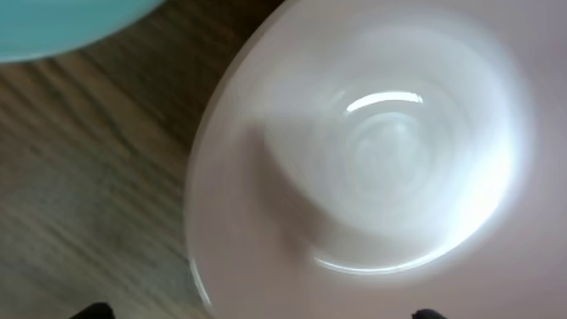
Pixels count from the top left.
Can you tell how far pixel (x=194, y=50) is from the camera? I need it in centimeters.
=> 12.0
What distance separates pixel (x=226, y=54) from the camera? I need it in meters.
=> 0.122
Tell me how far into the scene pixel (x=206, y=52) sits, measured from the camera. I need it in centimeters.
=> 12.1
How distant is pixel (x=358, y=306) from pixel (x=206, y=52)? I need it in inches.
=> 3.9
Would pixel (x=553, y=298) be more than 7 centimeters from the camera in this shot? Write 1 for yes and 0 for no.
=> 1
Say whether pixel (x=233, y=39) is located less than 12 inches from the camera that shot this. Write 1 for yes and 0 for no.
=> 1
